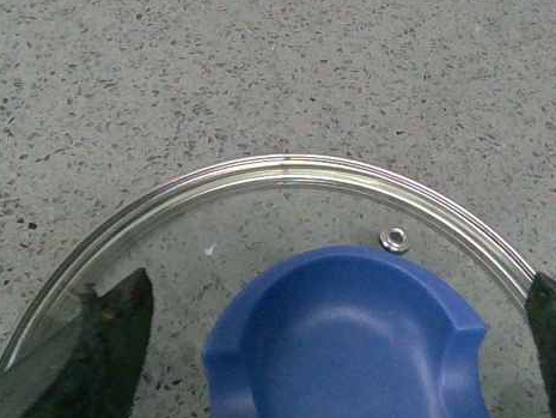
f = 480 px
Prompt: Please tell me the depth of the spot at pixel (469, 231) as seen from the camera. A rough figure will do.
Response: 16 cm

Prompt: which one is more distant the spot at pixel (315, 246) or the spot at pixel (377, 25)
Response: the spot at pixel (377, 25)

Prompt: From where this photo was taken, how far away is the spot at pixel (228, 285)? A rough figure will do.
Response: 14 cm

